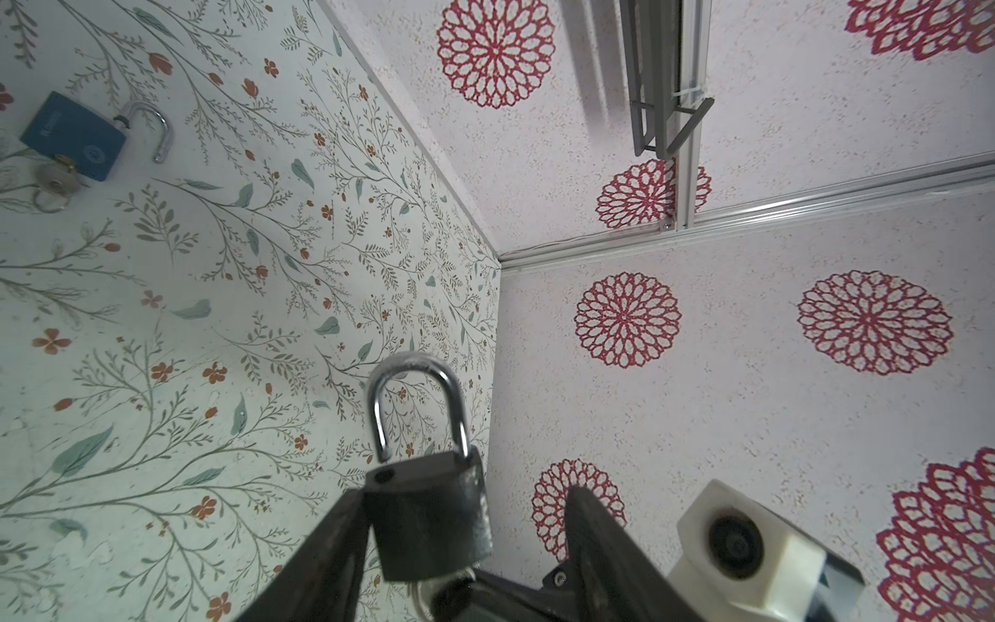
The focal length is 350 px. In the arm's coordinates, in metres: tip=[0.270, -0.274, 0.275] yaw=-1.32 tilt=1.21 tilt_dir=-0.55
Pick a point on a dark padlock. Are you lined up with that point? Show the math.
Dark padlock: at (430, 517)
Spot straight below the gripper: (465, 508)
Offset right in the picture ≈ -0.010 m
Offset up in the picture ≈ 0.001 m
Picture right, in the arm's axes = (cos(yaw), sin(yaw)) = (cos(-1.32), sin(-1.32)) = (0.248, -0.969)
Picture up, in the arm's axes = (-sin(yaw), cos(yaw)) = (0.969, 0.248)
Move = offset right × picture right + offset up × picture up = -0.010 × (0.248, -0.969) + 0.001 × (0.969, 0.248) = (-0.002, 0.010) m
Target = tip + move = (0.270, -0.274) + (-0.002, 0.010) = (0.268, -0.264) m
Distance to move = √((-0.002)² + 0.010²) = 0.010 m
Lined up (within 0.02 m)? 0.010 < 0.02, so yes
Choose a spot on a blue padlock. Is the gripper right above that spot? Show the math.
Blue padlock: at (75, 138)
Spot straight below the gripper: (465, 508)
Offset right in the picture ≈ -0.037 m
Offset up in the picture ≈ 0.180 m
Picture right, in the arm's axes = (cos(yaw), sin(yaw)) = (cos(-1.32), sin(-1.32)) = (0.248, -0.969)
Picture up, in the arm's axes = (-sin(yaw), cos(yaw)) = (0.969, 0.248)
Move = offset right × picture right + offset up × picture up = -0.037 × (0.248, -0.969) + 0.180 × (0.969, 0.248) = (0.165, 0.080) m
Target = tip + move = (0.270, -0.274) + (0.165, 0.080) = (0.435, -0.194) m
Distance to move = √(0.165² + 0.080²) = 0.183 m
Lined up (within 0.02 m)? 0.183 ≥ 0.02, so no
